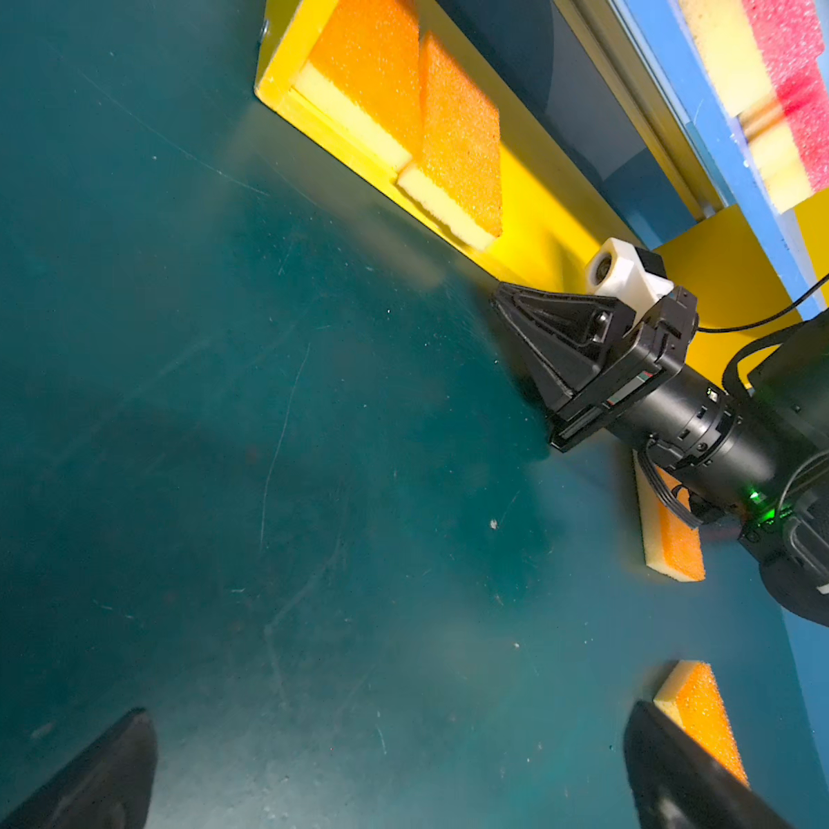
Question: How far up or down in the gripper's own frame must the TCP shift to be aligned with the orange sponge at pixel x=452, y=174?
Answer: Move the gripper 10.1 cm up.

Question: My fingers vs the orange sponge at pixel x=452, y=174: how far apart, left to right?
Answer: Estimate: 3.9 cm to the right.

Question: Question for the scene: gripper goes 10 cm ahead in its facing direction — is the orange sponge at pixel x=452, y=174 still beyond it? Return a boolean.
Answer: True

